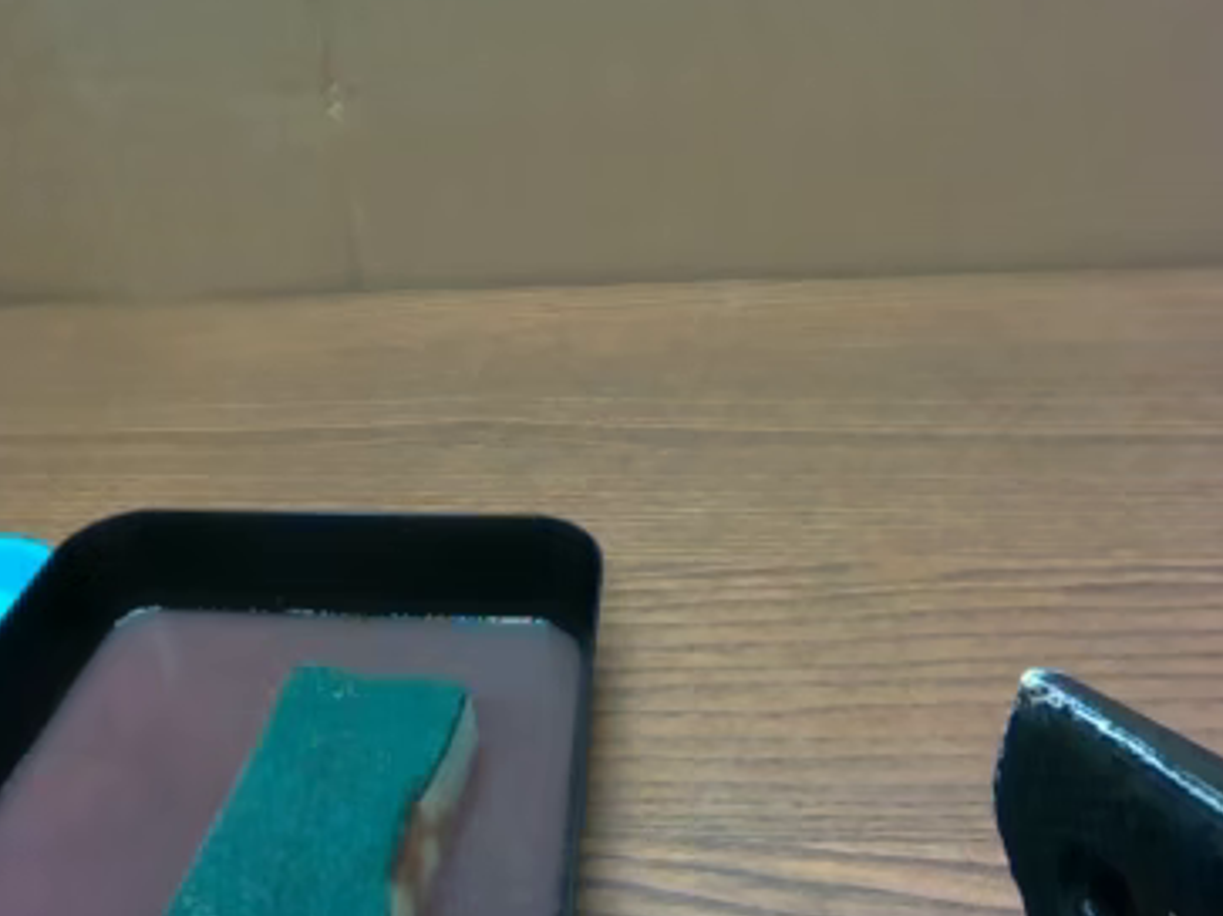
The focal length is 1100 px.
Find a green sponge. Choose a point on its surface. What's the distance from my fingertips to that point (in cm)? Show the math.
Where the fingertips would meet: at (466, 727), depth ~ 9.5 cm
Green sponge: at (318, 857), depth ~ 26.4 cm
Forward = object depth - fingertip depth = 26.4 - 9.5 = 16.9 cm
Right of the fingertips ~ -3.6 cm
Down from the fingertips ~ 9.4 cm
Distance = sqrt(forward**2 + right**2 + down**2) = sqrt(16.9**2 + (-3.6)**2 + 9.4**2) = 19.7 cm
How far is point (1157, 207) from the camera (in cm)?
56.9
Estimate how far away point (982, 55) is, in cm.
54.6
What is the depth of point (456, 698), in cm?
30.9
